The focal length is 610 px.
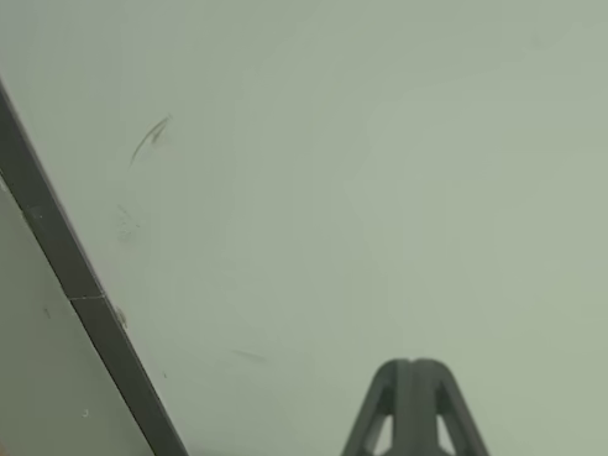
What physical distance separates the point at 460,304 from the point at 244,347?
251mm

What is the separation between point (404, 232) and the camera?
0.575 m

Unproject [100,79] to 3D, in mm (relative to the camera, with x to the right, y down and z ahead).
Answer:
(-180, -132, 598)

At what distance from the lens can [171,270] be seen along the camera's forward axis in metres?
0.671

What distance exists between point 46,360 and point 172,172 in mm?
247

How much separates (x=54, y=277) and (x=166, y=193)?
0.178m

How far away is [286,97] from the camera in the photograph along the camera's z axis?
554 millimetres

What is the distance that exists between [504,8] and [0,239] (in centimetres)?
52.1

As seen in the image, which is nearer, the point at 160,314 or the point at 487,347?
the point at 487,347

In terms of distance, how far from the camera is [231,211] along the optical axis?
619mm

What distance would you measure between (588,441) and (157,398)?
51.8 centimetres

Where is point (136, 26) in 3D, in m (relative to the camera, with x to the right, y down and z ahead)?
(-0.140, -0.171, 0.566)

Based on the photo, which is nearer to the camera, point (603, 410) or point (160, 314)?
point (603, 410)

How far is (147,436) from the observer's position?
79.4 cm

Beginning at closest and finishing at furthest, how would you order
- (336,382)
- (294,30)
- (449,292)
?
(294,30)
(449,292)
(336,382)

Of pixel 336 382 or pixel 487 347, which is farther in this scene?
pixel 336 382

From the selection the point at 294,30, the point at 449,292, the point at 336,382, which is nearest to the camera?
the point at 294,30

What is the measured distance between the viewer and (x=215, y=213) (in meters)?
0.624

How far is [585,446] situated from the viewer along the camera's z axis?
2.033 ft

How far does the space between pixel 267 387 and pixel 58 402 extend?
21.9 centimetres

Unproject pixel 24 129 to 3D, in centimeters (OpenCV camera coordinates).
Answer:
(-26.6, -9.3, 64.4)

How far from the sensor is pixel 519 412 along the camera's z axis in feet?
2.050

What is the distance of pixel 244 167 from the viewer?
1.949ft
